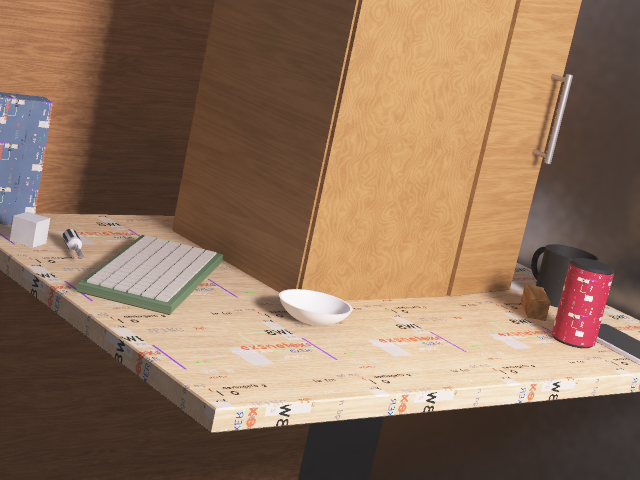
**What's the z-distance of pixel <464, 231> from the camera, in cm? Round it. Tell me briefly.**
Depth: 223 cm.

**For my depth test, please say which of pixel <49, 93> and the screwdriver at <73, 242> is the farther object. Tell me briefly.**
Pixel <49, 93> is further away.

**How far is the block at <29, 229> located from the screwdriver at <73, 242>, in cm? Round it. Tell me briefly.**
I'd say 6 cm.

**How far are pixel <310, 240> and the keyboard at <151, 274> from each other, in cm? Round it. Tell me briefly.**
Close to 23 cm.

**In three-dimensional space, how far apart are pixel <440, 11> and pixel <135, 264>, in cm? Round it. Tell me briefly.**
I get 56 cm.

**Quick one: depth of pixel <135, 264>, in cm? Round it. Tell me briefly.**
Depth: 202 cm.

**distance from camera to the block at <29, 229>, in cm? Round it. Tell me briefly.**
205 cm or so.

